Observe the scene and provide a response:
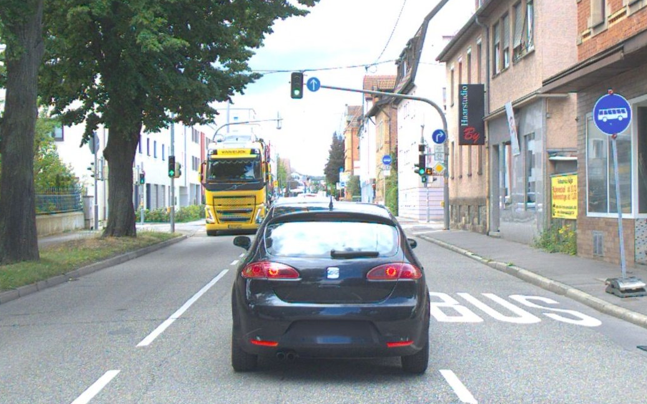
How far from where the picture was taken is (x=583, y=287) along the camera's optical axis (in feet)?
53.1

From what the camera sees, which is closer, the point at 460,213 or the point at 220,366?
the point at 220,366

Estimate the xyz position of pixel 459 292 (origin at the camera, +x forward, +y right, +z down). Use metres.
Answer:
(16.59, 2.25, 1.42)

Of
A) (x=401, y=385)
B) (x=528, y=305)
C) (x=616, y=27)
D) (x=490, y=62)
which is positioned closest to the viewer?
(x=401, y=385)

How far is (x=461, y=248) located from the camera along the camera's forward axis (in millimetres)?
28318

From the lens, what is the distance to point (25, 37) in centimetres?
2065

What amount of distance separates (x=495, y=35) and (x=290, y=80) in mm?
10856

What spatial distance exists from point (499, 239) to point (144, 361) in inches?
913

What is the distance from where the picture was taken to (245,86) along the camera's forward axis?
32013 millimetres

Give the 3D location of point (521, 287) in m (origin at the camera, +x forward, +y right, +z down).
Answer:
(17.85, 3.51, 1.44)

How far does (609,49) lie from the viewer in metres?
20.8

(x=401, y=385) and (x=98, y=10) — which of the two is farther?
(x=98, y=10)

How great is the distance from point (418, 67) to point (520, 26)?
27656 millimetres

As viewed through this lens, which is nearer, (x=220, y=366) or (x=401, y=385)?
(x=401, y=385)

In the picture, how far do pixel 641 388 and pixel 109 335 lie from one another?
19.8 ft

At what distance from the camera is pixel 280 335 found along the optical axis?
321 inches

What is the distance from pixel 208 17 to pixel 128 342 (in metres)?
24.5

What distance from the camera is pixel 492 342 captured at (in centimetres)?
1079

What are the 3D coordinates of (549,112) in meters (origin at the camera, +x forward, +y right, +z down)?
(26.62, 6.01, -2.26)

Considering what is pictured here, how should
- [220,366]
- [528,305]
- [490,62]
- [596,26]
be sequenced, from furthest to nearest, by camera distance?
[490,62]
[596,26]
[528,305]
[220,366]

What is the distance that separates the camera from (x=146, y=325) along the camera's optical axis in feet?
40.5

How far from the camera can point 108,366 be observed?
9.31 m

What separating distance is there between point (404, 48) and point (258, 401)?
55.9 m
